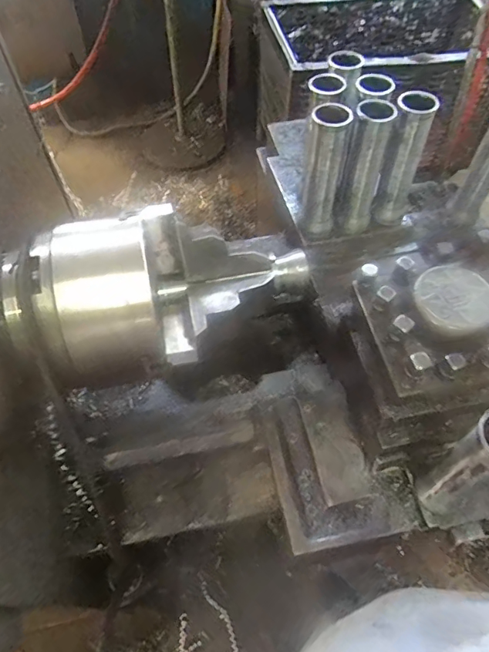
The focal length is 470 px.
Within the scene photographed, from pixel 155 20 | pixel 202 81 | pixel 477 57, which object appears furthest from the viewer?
pixel 202 81

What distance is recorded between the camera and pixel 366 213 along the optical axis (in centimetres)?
71.9

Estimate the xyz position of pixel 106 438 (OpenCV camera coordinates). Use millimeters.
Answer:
(-192, 158, 653)

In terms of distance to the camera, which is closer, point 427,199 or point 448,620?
point 448,620

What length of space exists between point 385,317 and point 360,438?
193 mm

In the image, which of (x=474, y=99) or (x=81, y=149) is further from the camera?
(x=81, y=149)

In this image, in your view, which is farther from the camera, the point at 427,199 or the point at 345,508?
the point at 427,199

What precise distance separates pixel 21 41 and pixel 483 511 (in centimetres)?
242.6

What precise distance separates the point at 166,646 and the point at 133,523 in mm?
776

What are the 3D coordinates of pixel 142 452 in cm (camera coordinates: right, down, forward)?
(-14.0, 17.3, 64.2)

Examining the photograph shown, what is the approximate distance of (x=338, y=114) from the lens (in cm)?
60.4

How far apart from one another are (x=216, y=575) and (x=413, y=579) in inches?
21.98

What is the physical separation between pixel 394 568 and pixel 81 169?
6.612ft

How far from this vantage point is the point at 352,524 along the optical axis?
0.563 metres

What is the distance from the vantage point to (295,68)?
4.929 ft

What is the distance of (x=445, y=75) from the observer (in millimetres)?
1693

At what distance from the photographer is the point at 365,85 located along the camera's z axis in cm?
63.0

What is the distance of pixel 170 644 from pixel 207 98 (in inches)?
86.69

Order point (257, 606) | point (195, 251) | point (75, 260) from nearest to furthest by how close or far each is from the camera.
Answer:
point (75, 260) → point (195, 251) → point (257, 606)

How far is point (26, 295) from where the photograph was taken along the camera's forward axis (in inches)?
19.44

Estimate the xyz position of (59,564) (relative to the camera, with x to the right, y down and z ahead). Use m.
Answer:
(-0.236, 0.304, 0.595)

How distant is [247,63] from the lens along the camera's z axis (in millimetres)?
2187

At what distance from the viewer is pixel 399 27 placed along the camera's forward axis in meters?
1.908
